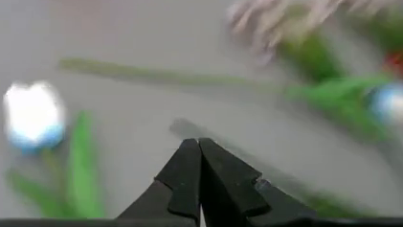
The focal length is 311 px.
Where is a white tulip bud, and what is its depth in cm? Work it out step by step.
Pixel: (34, 114)
Endpoints: (33, 82), (38, 150)
Apparent size = √((38 - 33)² + (150 - 82)²) = 68 px
Real size ≈ 4.7 cm
Depth = focal length × real size / apparent size = 311 × 4.7 / 68 = 21.5 cm
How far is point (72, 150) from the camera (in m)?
0.206
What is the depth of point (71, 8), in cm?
28.5
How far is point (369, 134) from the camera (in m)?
0.289
